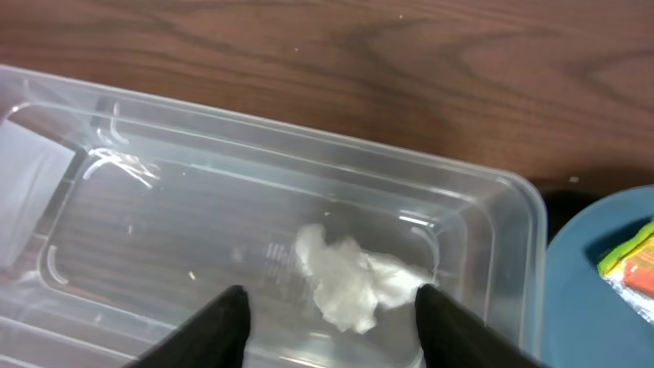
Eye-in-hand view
- What move in the plane perpendicular to the gripper's axis makes the tool tip face the blue plate at pixel (598, 336) head-on? Use cm. Round it. Don't use digits.
- Right by eighteen centimetres, then down by twelve centimetres.
- Question for the scene: gripper goes 4 centimetres ahead in its facing direction — is the blue plate at pixel (598, 336) still beyond it?
- Yes.
